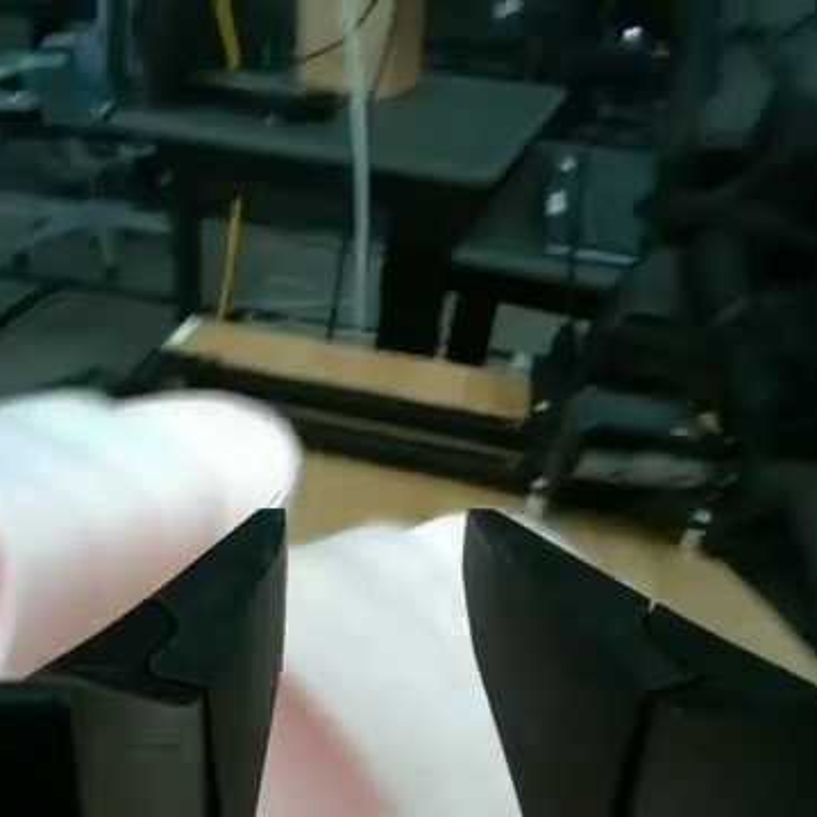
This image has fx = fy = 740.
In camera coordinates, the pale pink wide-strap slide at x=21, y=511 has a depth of 17.8 cm.
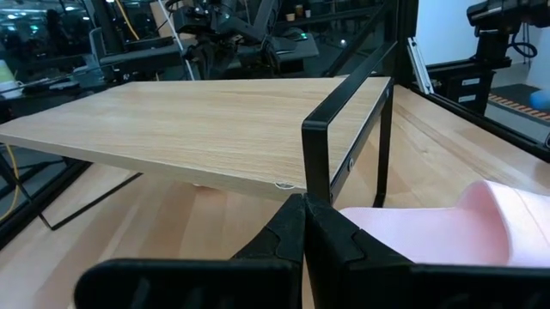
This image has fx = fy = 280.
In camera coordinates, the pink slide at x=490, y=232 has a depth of 23.1 cm.
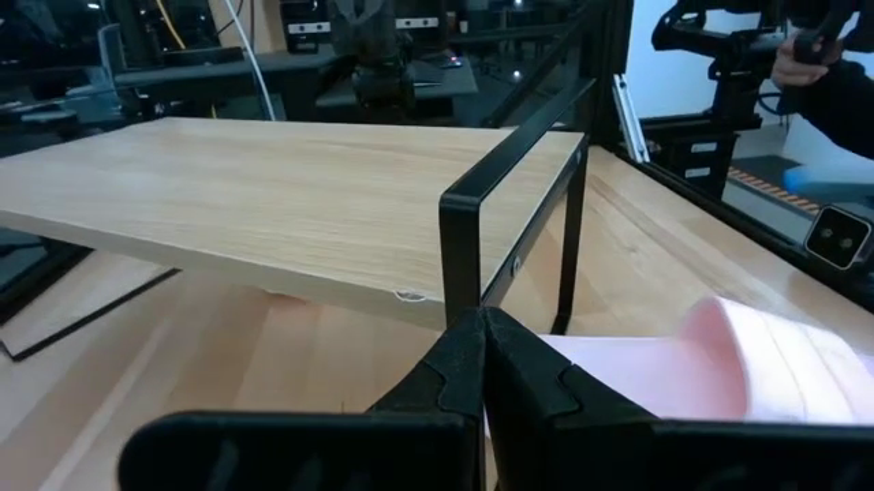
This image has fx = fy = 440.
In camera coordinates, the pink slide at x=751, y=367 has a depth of 20.6 cm.
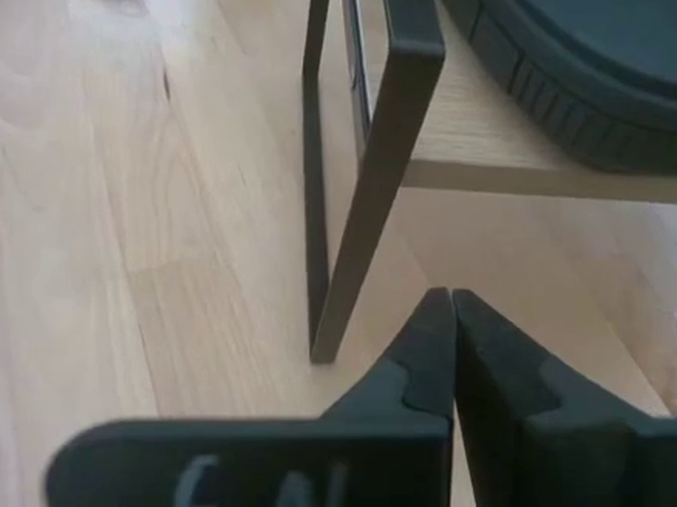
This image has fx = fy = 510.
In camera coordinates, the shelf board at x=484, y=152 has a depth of 13.7 cm.
